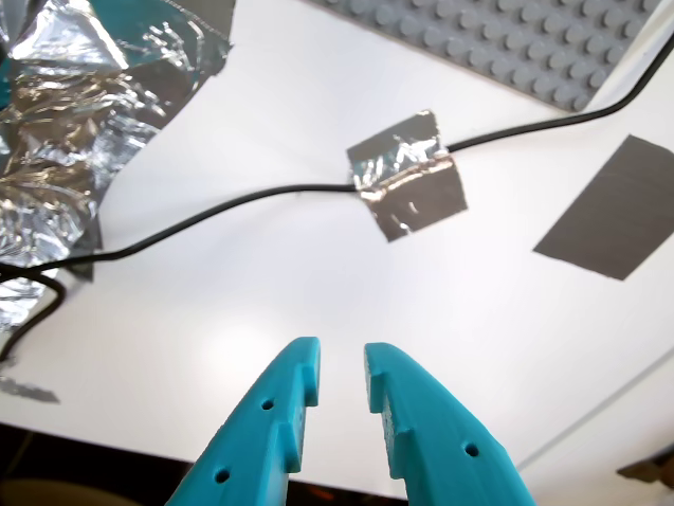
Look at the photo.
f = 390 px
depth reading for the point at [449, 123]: 0.14 m
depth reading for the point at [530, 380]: 0.21 m
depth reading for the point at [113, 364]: 0.21 m
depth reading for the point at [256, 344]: 0.20 m
